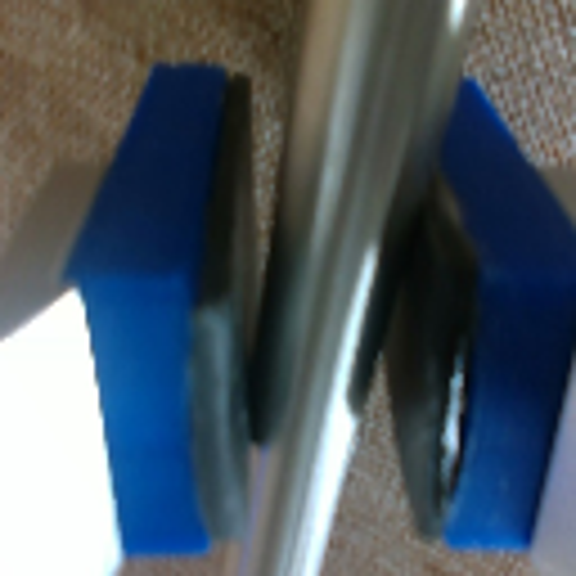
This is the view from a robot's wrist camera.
- distance camera pixel (x=380, y=384)
Tell me briefly.
- Roughly 26.2 cm.
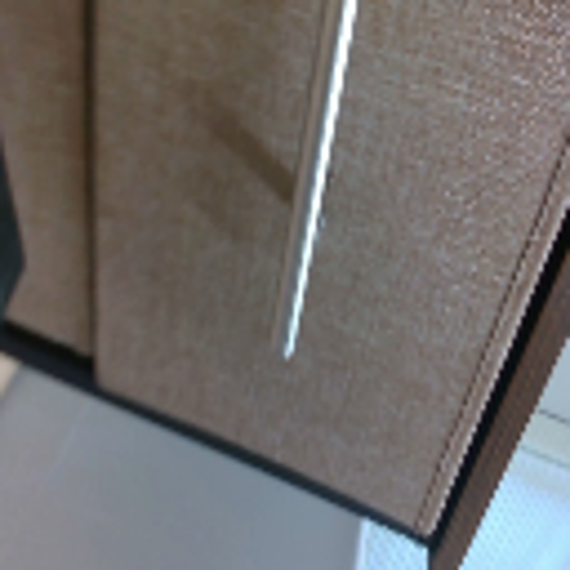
- distance camera pixel (x=394, y=322)
Tell me briefly.
- Roughly 26.5 cm.
